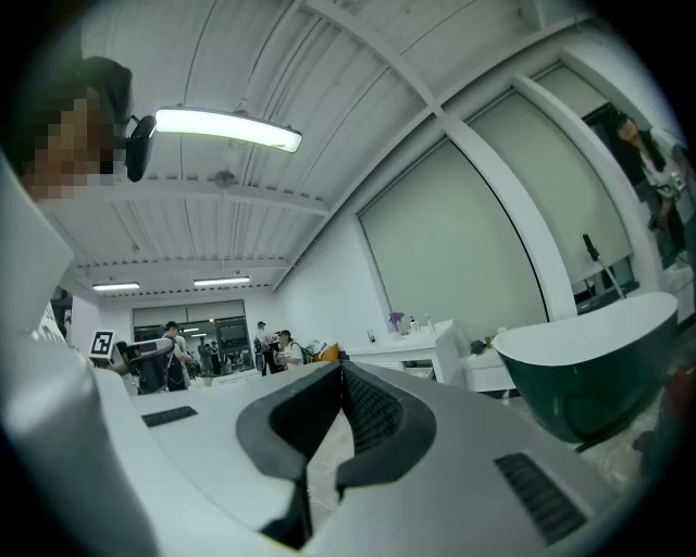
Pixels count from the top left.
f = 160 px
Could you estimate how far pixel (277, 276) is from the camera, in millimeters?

It's about 4415 millimeters away.

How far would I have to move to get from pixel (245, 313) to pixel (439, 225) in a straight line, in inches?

Estimated: 198.2 inches.

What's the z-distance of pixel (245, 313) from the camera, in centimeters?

Close to 431.1 centimeters.

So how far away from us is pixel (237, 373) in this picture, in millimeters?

It's 3741 millimeters away.

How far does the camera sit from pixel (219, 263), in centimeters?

It's 278.1 centimeters away.

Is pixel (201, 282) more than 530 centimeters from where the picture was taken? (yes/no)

No.

